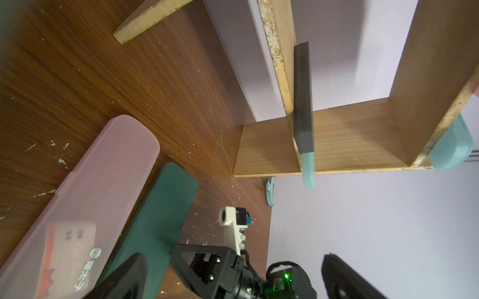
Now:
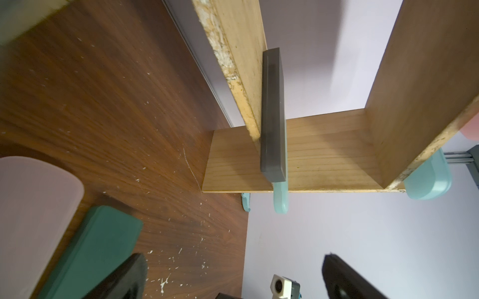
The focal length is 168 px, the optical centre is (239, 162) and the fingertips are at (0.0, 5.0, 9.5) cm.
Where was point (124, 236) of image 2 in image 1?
[182, 189]
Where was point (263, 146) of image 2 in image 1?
[296, 117]
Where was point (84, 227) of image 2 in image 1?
[157, 177]
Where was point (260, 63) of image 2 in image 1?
[292, 54]
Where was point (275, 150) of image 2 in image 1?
[307, 120]
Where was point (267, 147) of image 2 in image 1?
[300, 118]
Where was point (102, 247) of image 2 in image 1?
[170, 193]
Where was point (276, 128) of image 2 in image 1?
[307, 103]
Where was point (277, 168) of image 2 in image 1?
[308, 134]
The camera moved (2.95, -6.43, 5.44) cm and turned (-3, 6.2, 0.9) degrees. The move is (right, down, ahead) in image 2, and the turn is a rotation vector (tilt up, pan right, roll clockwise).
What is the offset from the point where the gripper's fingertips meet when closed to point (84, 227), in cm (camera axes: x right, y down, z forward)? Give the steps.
Same point in image 1: (157, 177)
Lens distortion: small
Corrected for the turn = (157, 177) rotated by (3, -6.2, -0.9) degrees = (134, 170)
Disparity in y = 170 - 227 = -57 px
Pixels from centre = 170 - 162 = 8 px
Depth = (focal length * move down - pixels from centre * move ahead) / disparity = (168 * (-6.43) - 8 * 5.44) / (-57) = (-1080.24 - 43.52) / (-57) = -1123.76 / (-57) = 19.7 cm
Right of the camera ~ -18.3 cm
Down from the camera ~ 7.1 cm
From the fingertips = (right, down, depth) - fingertips = (-18.3, 7.1, 19.7) - (0.0, 5.0, 9.5) = (-18.3, 2.1, 10.2) cm
Is that point where the fingertips would close? no
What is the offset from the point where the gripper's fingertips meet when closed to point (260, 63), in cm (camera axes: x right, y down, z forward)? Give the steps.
Same point in image 1: (292, 54)
Lens distortion: small, but non-square pixels can throw off triangulation
Depth by eye ~ 25.4 cm
Right of the camera ~ 3.1 cm
Down from the camera ~ -13.9 cm
From the fingertips = (right, down, depth) - fingertips = (3.1, -13.9, 25.4) - (0.0, 5.0, 9.5) = (3.1, -18.9, 15.9) cm
Is that point where the fingertips would close? no
